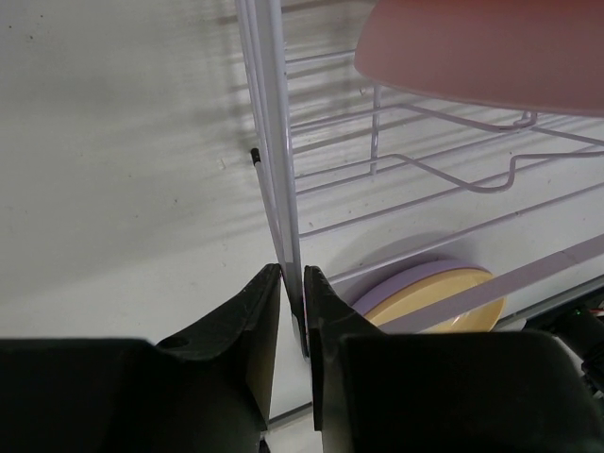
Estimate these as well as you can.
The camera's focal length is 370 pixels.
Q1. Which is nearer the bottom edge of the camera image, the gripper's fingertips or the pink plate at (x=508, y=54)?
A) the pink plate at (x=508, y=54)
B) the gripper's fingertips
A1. B) the gripper's fingertips

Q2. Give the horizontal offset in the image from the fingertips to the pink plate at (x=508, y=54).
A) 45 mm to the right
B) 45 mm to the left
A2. A) 45 mm to the right

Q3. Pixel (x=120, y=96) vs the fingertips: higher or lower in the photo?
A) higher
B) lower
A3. A) higher

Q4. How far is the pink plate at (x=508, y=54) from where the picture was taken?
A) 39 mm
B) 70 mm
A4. B) 70 mm

